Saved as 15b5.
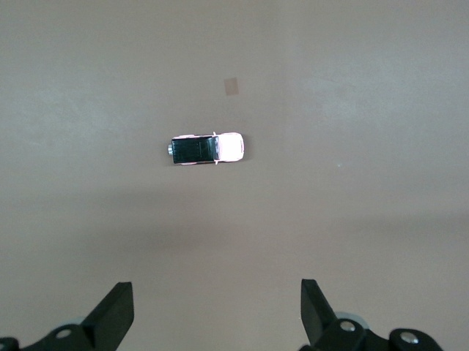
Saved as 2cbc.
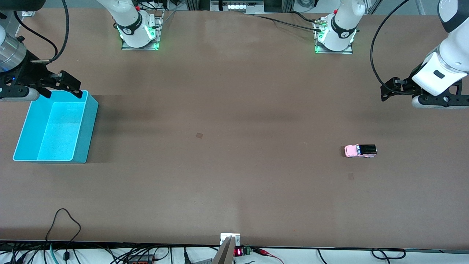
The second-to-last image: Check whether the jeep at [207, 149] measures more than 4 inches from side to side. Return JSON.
{"result": false}

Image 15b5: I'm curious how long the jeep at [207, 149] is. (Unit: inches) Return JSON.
{"result_in": 5.4}

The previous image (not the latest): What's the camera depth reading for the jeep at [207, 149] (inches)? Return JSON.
{"result_in": 19.6}

